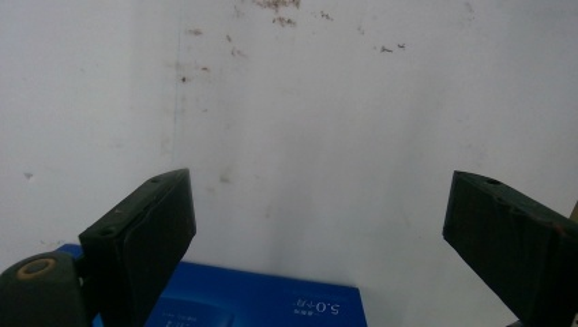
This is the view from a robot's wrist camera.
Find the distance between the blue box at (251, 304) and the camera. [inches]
Approximately 8.3 in.
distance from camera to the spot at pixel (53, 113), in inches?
It's roughly 8.5 in from the lens.
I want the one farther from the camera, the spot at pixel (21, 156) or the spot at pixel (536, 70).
I'd go with the spot at pixel (21, 156).
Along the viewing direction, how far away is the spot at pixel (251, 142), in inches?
8.4 in, roughly.
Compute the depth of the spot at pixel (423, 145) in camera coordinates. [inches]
It's about 8.2 in away.
